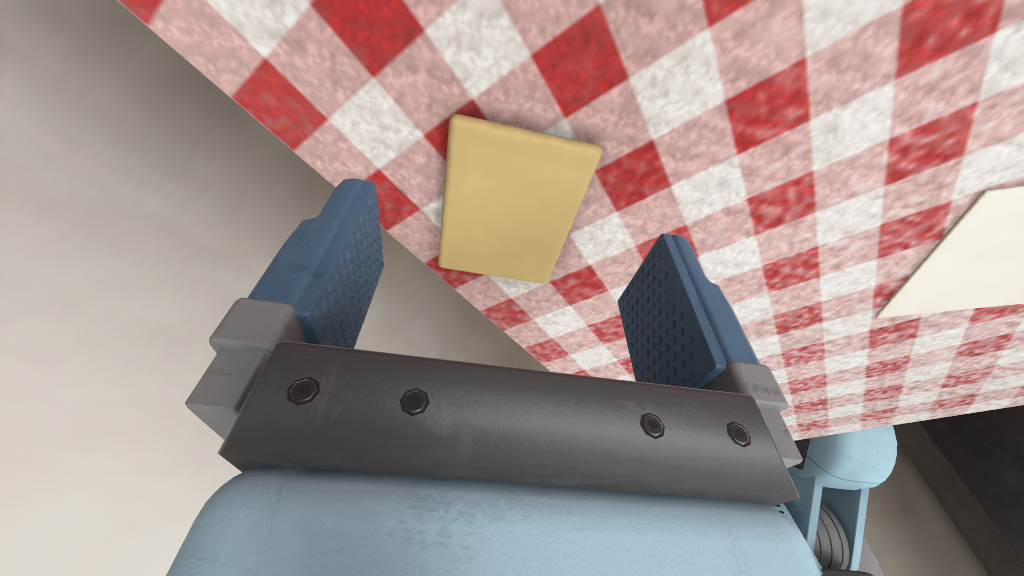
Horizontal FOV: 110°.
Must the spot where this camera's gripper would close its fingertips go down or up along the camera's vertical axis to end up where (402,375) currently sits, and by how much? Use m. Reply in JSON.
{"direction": "down", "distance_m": 0.029}

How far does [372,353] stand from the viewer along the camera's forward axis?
6.5cm

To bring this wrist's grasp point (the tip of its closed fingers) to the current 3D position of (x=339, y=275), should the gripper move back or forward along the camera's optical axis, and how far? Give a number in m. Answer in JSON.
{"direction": "back", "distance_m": 0.042}

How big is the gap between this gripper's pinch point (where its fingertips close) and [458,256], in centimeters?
5.7

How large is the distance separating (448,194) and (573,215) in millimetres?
56

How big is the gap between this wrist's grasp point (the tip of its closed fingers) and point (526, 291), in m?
0.080

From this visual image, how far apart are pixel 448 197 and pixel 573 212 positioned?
5.5cm

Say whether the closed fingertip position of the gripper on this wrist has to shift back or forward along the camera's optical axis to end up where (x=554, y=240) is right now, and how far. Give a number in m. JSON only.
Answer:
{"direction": "forward", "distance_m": 0.041}

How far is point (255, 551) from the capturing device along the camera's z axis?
0.044 m

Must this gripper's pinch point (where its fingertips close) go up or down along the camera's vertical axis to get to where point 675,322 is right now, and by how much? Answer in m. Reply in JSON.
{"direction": "down", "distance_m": 0.024}

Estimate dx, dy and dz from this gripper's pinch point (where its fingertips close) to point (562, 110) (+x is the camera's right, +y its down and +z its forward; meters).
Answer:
(0.018, -0.052, 0.002)

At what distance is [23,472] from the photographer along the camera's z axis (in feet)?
1.298

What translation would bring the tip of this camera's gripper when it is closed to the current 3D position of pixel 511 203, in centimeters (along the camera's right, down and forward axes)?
(-0.1, -2.3, 2.6)

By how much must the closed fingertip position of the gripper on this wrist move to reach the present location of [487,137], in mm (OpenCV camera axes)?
(-10, -43, 4)

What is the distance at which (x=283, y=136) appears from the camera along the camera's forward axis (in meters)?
0.142

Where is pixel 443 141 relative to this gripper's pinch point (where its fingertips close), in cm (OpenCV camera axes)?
(-2.8, -4.4, 1.2)

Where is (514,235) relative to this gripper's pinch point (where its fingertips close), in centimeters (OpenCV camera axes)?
(0.0, -1.1, 3.9)

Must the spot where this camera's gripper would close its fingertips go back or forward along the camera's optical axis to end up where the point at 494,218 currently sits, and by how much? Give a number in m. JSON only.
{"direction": "forward", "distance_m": 0.032}

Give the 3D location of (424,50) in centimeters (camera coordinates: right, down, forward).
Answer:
(-2.9, -7.9, 12.0)

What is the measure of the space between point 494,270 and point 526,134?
0.073 metres
